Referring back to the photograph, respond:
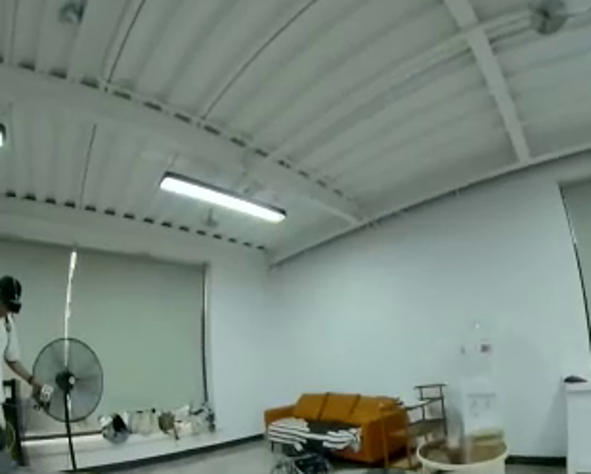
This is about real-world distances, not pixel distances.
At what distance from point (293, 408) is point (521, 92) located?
4076 mm

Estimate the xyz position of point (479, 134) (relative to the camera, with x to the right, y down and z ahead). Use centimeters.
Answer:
(149.9, -98.9, 223.0)

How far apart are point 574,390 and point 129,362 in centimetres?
465.5

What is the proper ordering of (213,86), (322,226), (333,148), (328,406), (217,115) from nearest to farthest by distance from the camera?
1. (213,86)
2. (217,115)
3. (333,148)
4. (328,406)
5. (322,226)

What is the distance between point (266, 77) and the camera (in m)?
2.03

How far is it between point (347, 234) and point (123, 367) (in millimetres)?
3351

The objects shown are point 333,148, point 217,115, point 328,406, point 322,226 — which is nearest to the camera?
point 217,115

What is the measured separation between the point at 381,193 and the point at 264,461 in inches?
132.25

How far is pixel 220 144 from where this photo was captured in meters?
2.53

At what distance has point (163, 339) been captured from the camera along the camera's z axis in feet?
12.37

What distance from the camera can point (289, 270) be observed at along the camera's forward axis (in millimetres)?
4539

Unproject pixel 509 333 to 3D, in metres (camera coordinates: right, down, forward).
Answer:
(1.834, 0.758, 1.934)

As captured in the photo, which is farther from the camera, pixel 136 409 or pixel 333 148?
pixel 136 409

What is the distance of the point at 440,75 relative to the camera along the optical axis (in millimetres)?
1806

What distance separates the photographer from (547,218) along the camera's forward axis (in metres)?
1.99

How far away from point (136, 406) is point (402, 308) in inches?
139.52

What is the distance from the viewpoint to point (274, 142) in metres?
2.62

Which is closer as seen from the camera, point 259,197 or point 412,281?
point 412,281

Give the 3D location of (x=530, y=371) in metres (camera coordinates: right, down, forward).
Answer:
(1.926, 1.037, 1.671)

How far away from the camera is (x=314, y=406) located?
3.13 metres

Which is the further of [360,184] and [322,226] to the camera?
[322,226]

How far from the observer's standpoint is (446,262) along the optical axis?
2.63 metres

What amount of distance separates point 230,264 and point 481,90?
3.81 metres
